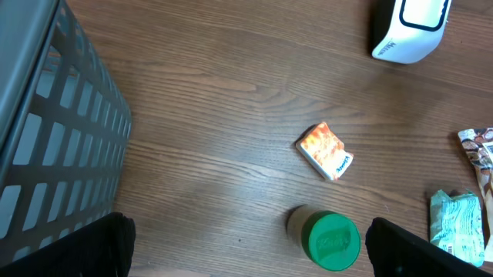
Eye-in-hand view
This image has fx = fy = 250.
Does the grey basket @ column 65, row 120 lie left or right of the jaws?
(A) left
(B) right
A
Does the teal packet lie left or right of the jaws?
(A) right
(B) left
A
Does the TCP fall short of the grey basket after 50 mm along its heading?
(A) No
(B) Yes
B
